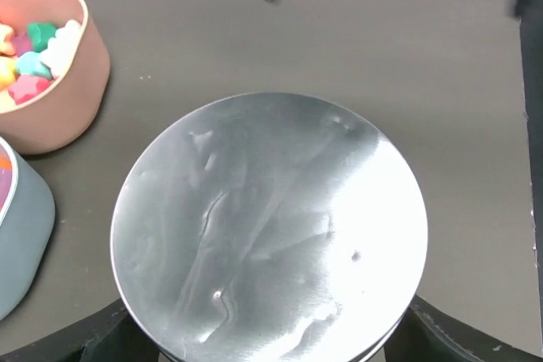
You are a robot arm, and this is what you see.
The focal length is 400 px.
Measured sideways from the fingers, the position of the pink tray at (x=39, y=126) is 0.129 m to the left.
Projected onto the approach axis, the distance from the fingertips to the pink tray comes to 0.105 m.
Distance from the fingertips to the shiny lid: 0.053 m.
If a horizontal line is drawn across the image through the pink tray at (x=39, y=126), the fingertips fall below it.
